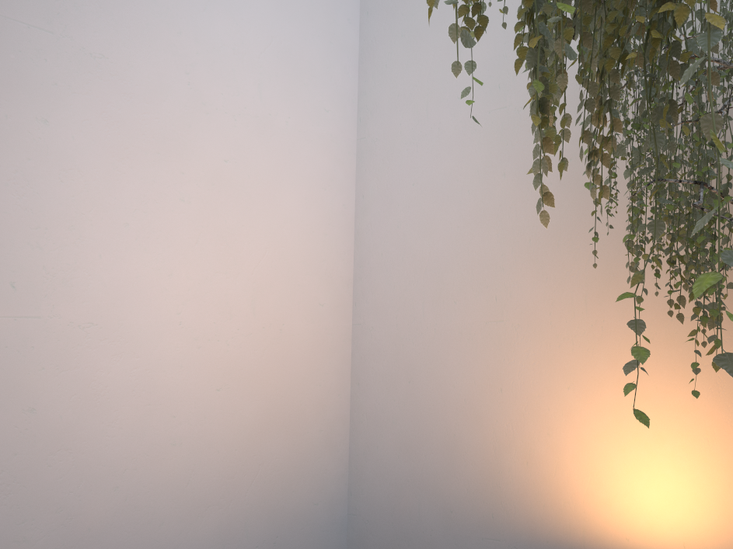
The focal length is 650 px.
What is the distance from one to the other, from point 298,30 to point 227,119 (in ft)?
1.89

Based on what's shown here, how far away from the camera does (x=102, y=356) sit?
7.94 ft

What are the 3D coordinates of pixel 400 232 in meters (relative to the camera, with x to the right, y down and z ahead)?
(0.15, -0.19, 3.02)

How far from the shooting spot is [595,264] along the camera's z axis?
4.65 ft

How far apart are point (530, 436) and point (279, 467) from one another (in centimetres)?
106

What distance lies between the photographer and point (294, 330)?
2.96 metres

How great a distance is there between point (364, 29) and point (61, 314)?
184 centimetres

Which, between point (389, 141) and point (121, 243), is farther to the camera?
point (389, 141)

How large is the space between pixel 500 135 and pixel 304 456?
159cm

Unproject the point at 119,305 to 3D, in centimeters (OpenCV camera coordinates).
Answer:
(-79, 11, 247)

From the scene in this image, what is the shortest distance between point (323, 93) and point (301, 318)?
1017 mm

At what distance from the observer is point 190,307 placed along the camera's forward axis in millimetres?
2642

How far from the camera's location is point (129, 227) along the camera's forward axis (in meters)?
2.51

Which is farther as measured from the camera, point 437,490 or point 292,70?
point 292,70

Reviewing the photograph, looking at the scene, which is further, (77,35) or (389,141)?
(389,141)

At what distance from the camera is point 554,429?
7.79 feet

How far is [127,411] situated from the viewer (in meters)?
2.46

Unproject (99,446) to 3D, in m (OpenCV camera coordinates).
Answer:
(-0.82, 0.57, 2.39)

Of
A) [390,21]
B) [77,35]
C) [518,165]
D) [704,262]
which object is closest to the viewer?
[704,262]

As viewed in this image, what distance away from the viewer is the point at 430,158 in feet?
9.64

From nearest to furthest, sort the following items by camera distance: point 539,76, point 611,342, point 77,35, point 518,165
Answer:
point 539,76
point 611,342
point 77,35
point 518,165

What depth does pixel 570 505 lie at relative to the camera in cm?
229

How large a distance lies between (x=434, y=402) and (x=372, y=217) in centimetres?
92
